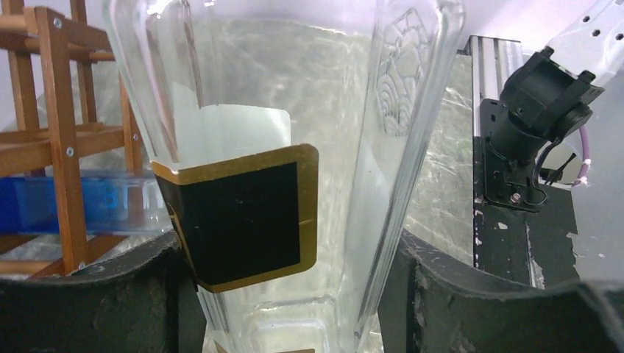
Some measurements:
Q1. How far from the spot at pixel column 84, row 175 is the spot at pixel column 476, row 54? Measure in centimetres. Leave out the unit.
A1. 64.8

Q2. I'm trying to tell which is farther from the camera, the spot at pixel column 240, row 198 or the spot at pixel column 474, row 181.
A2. spot at pixel column 474, row 181

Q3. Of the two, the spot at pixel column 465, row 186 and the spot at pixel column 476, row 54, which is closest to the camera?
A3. spot at pixel column 465, row 186

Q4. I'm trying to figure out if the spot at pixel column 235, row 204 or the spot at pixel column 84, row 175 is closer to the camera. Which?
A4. spot at pixel column 235, row 204

